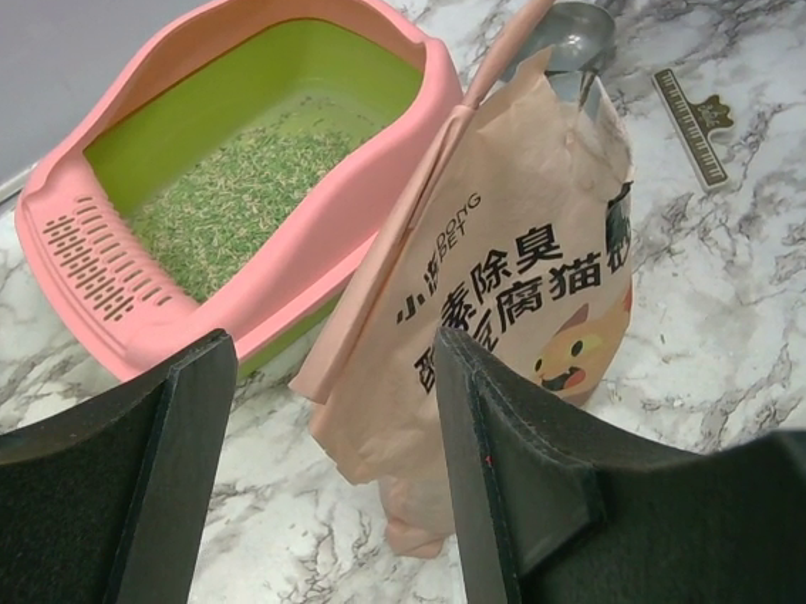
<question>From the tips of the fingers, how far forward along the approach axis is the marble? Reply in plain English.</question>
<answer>Looks like 12.2 centimetres.</answer>
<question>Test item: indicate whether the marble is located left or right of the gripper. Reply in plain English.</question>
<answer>I'd say right.</answer>
